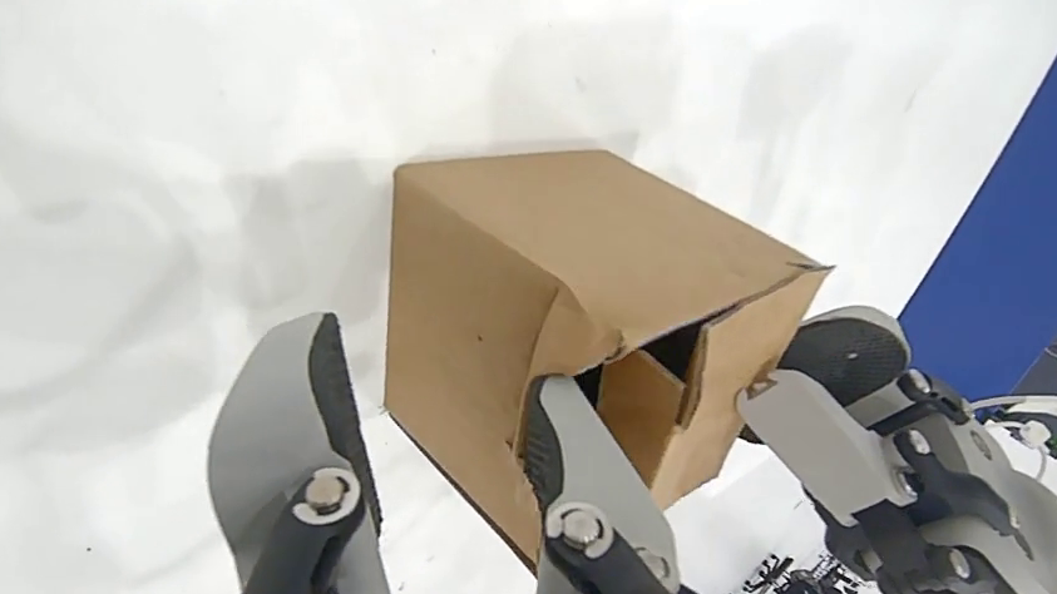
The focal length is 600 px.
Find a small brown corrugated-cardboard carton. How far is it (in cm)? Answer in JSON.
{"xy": [527, 267], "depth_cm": 13.0}
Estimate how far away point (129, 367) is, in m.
0.134
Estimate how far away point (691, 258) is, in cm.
14.6
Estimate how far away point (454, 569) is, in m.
0.306
